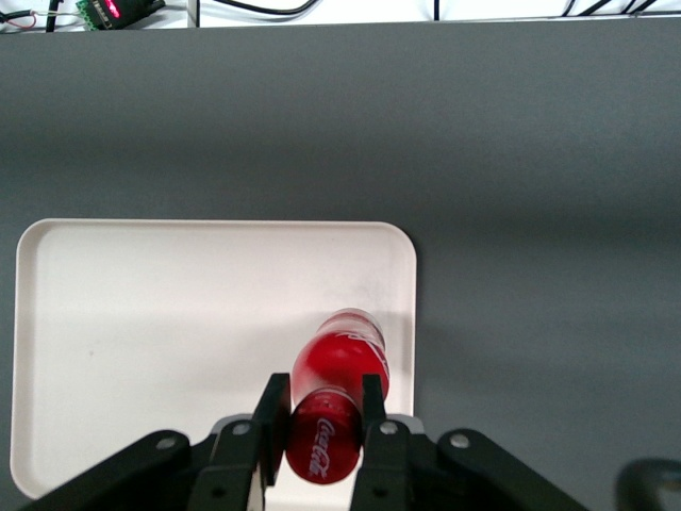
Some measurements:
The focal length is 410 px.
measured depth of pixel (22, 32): 40.9 cm
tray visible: Y
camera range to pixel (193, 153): 38.7 cm
